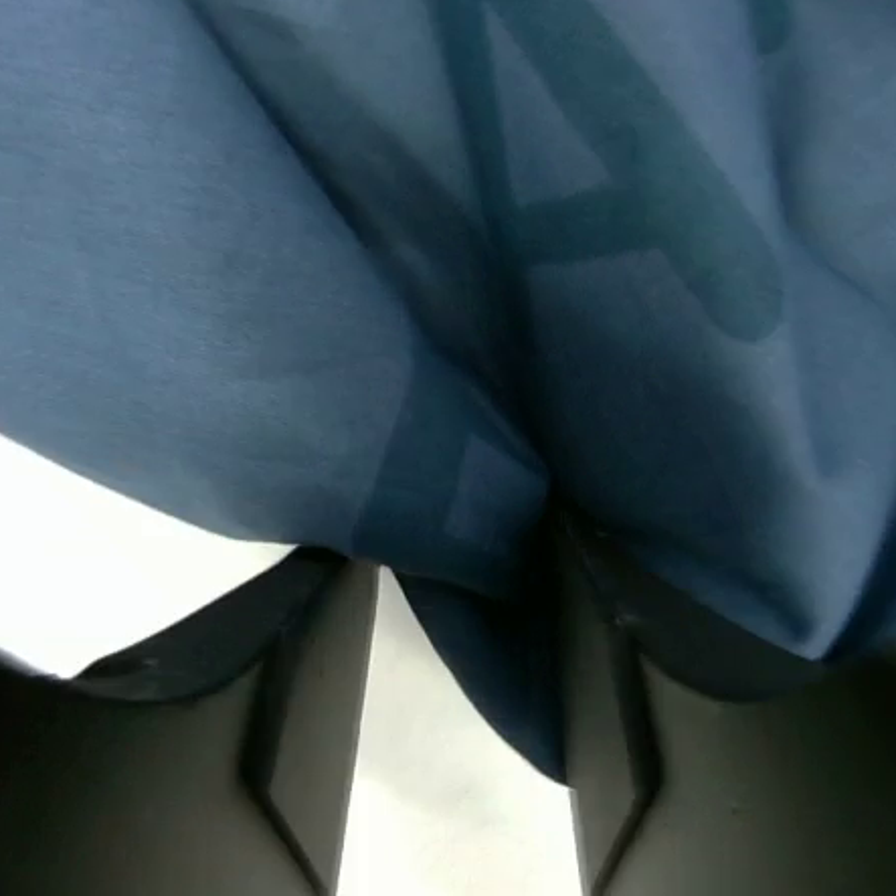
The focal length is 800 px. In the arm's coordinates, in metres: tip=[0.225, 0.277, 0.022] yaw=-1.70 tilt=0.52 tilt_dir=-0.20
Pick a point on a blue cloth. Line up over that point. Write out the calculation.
Blue cloth: at (365, 239)
Spot straight below the gripper: (458, 519)
Error right in the picture: about -0.014 m
Error up in the picture: about 0.054 m
Picture right, in the arm's axes = (cos(yaw), sin(yaw)) = (cos(-1.70), sin(-1.70)) = (-0.129, -0.992)
Picture up, in the arm's axes = (-sin(yaw), cos(yaw)) = (0.992, -0.129)
Move = error right * picture right + error up * picture up = -0.014 * (-0.129, -0.992) + 0.054 * (0.992, -0.129) = (0.055, 0.007) m
Target = tip + move = (0.225, 0.277) + (0.055, 0.007) = (0.280, 0.284) m
Distance to move = sqrt(0.055^2 + 0.007^2) = 0.055 m
Lined up before the move (within 0.02 m)? 0.055 >= 0.02, so no
